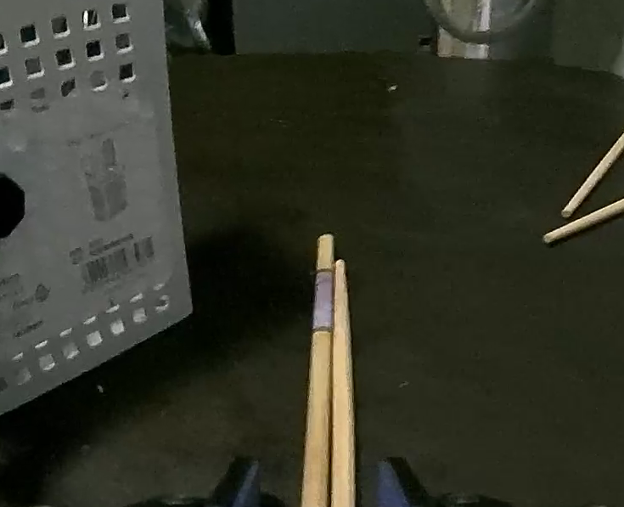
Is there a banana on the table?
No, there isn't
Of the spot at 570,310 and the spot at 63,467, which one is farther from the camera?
spot at 570,310
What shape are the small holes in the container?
Square
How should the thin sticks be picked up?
Gently, gripping across their width
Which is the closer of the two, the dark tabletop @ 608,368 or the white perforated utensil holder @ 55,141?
white perforated utensil holder
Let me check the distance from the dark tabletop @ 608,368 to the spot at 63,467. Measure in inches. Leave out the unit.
7.7
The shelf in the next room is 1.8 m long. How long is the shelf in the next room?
The shelf in the next room is 1.8 m long.
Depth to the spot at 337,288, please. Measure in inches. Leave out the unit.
9.8
